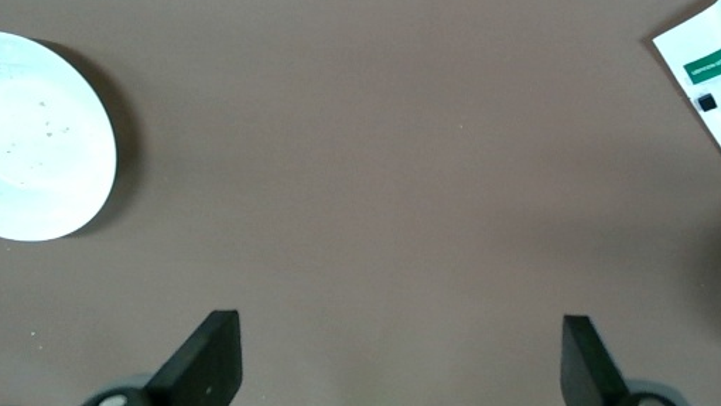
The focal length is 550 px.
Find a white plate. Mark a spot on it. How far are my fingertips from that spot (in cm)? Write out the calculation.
Where the fingertips would meet: pixel (405, 327), depth ≈ 16.4 cm
White plate: pixel (50, 139), depth ≈ 58.8 cm
Forward = object depth − fingertip depth = 58.8 − 16.4 = 42.4 cm
Right of the fingertips ≈ -41.4 cm
Down from the fingertips ≈ -4.8 cm
Straight-line distance = √(forward² + right² + down²) = √(42.4² + (-41.4)² + (-4.8)²) = 59.5 cm
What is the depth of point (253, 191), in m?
0.60
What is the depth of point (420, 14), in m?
0.55
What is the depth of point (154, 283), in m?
0.63
